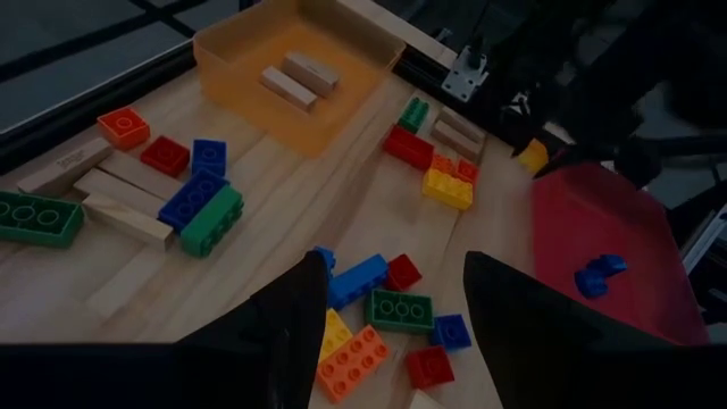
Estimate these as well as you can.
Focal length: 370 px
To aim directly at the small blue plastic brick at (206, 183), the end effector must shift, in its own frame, down.
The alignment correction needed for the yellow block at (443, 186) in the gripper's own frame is 3.5 inches right and 3.2 inches down.
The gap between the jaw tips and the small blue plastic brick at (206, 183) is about 11.6 inches.
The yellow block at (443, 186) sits 14.8 inches from the gripper's fingertips.
